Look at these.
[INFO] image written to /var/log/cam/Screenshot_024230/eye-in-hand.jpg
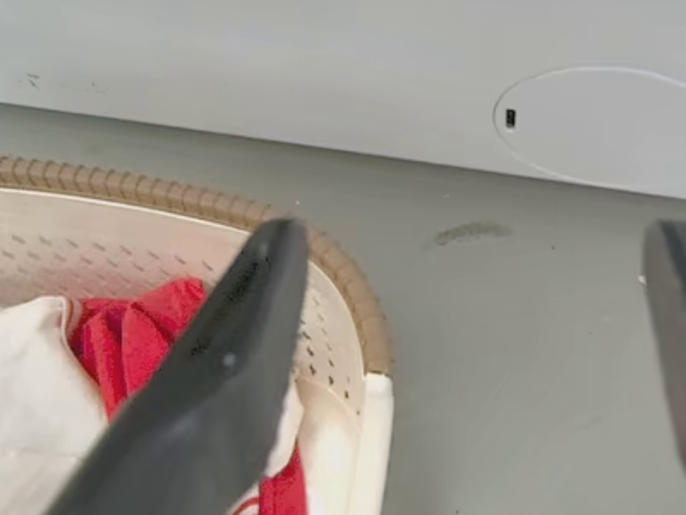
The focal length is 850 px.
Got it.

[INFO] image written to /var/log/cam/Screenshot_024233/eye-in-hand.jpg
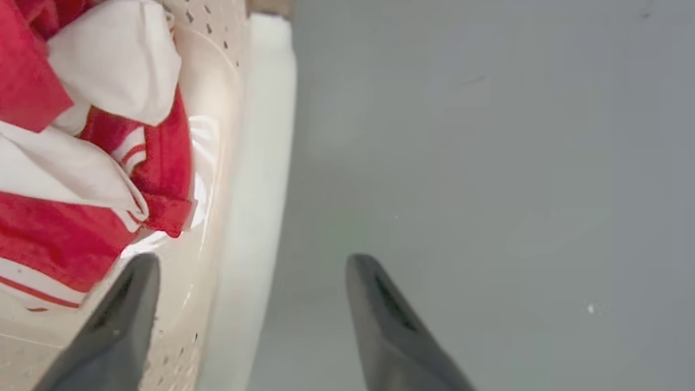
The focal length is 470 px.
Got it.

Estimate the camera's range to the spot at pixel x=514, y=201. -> 26.2 cm.
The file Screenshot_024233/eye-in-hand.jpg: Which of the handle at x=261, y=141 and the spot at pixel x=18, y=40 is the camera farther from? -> The spot at pixel x=18, y=40.
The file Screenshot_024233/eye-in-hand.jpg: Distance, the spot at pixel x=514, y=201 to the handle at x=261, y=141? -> 17.9 cm.
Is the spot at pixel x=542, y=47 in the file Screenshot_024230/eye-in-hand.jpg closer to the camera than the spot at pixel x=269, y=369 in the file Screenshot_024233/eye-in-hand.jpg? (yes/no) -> No.
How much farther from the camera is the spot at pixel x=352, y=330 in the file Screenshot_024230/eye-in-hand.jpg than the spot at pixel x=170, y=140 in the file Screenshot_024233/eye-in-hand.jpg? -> 8.9 cm.
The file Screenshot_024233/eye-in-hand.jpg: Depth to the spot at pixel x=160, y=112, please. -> 22.6 cm.
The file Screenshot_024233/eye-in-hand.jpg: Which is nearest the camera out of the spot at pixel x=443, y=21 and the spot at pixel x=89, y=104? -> The spot at pixel x=89, y=104.
